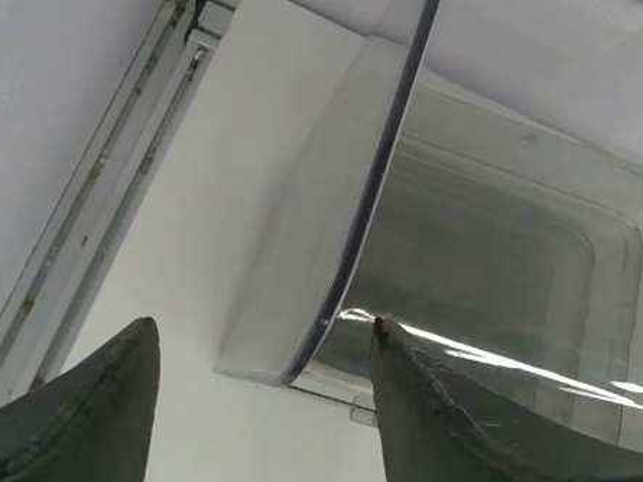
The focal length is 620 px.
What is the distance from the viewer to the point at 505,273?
0.525 metres

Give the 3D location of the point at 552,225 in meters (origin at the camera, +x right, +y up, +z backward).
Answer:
(0.194, 0.012, -0.544)

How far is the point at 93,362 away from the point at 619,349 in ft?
1.712

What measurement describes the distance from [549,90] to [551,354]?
0.216m

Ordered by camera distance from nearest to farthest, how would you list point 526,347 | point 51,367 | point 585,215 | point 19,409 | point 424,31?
1. point 19,409
2. point 424,31
3. point 51,367
4. point 526,347
5. point 585,215

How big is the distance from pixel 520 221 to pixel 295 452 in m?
0.267

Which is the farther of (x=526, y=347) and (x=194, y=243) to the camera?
(x=526, y=347)

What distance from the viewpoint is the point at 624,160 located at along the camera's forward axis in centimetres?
57.3

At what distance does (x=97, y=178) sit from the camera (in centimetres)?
50.4

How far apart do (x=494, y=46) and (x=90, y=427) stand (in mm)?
476

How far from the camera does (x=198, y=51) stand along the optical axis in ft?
1.694

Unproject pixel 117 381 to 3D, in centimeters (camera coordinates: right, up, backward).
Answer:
(-3.6, -2.5, -10.5)

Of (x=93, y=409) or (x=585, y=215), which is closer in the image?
(x=93, y=409)

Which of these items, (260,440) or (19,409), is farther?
(260,440)

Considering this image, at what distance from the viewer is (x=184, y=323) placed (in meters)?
0.455

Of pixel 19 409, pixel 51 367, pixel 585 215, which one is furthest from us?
pixel 585 215

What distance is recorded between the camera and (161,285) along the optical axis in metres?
0.457

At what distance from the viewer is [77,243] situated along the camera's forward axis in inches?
19.02

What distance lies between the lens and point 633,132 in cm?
53.6

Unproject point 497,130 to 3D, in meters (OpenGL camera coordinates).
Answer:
(0.150, 0.095, -0.550)

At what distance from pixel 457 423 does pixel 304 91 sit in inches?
17.92

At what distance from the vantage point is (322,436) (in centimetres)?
46.3
